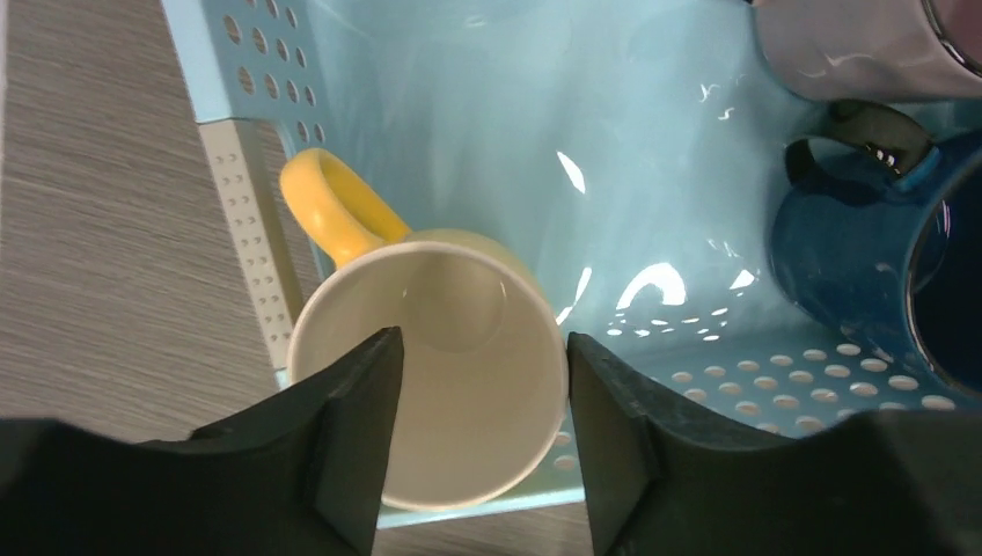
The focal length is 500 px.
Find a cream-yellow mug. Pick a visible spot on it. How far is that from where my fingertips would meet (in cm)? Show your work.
Where the fingertips would meet: at (480, 341), depth ≈ 14.9 cm
Cream-yellow mug: at (438, 283), depth ≈ 20.9 cm
Ahead = object depth − fingertip depth = 20.9 − 14.9 = 6.0 cm
Right of the fingertips ≈ -1.9 cm
Down from the fingertips ≈ -1.7 cm
Total distance = √(ahead² + right² + down²) = √(6.0² + (-1.9)² + (-1.7)²) = 6.5 cm
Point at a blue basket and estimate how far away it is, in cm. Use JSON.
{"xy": [568, 126], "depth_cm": 22.1}
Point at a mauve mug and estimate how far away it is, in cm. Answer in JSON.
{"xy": [891, 51], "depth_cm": 14.3}
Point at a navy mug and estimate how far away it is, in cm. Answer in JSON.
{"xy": [878, 225], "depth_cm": 15.6}
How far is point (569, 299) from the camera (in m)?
0.239
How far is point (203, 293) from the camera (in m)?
0.246
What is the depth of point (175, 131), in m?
0.228
